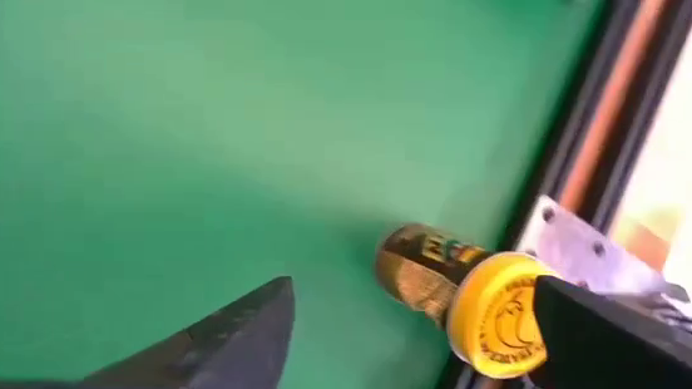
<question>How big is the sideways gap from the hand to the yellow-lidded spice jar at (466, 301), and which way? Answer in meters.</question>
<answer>0.023 meters to the right</answer>
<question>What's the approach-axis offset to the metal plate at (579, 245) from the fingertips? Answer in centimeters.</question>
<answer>14.6 centimeters</answer>
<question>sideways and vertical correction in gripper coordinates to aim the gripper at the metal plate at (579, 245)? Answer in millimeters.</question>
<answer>117 millimeters to the right / 50 millimeters down</answer>
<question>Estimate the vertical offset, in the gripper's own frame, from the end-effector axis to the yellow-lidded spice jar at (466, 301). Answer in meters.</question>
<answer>0.031 meters down</answer>
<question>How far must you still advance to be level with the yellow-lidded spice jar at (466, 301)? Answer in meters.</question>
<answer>0.046 meters</answer>
